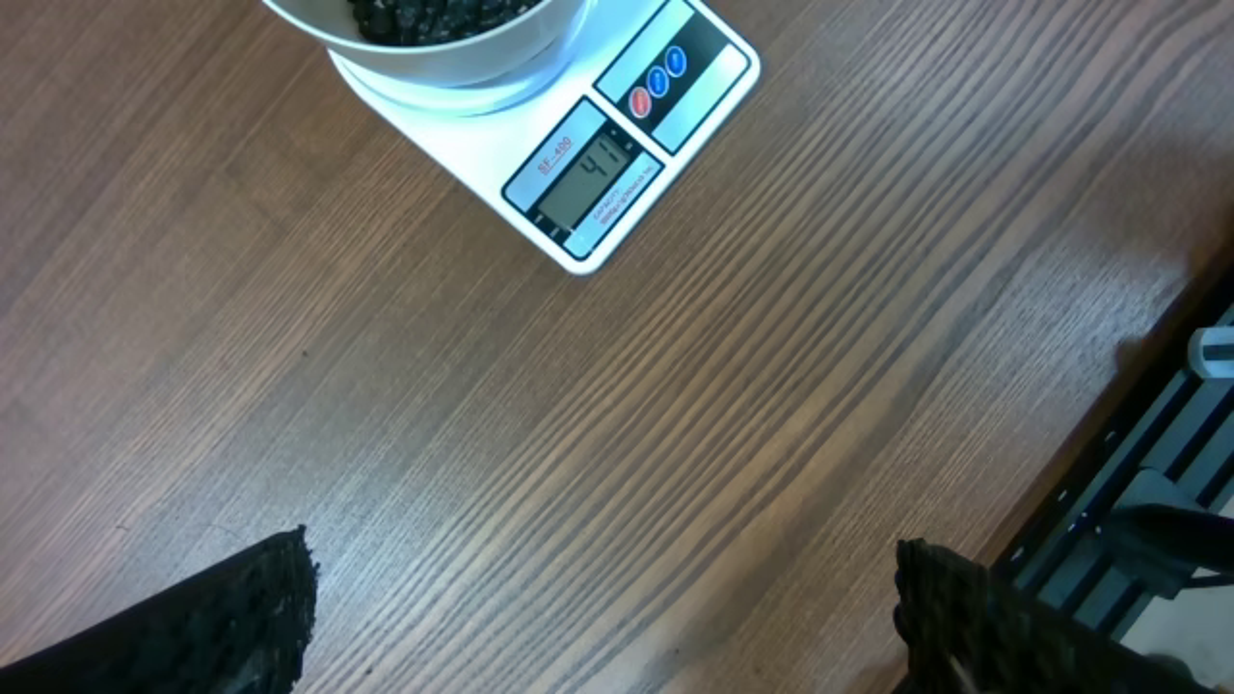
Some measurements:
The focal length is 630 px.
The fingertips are 236 millimeters off the table.
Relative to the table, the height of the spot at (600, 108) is 22 millimeters.
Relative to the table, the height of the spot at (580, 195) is 20 millimeters.
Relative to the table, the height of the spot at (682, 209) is 0 millimeters.
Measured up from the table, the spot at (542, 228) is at 21 millimeters.
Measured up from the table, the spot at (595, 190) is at 20 millimeters.
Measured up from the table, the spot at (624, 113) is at 21 millimeters.
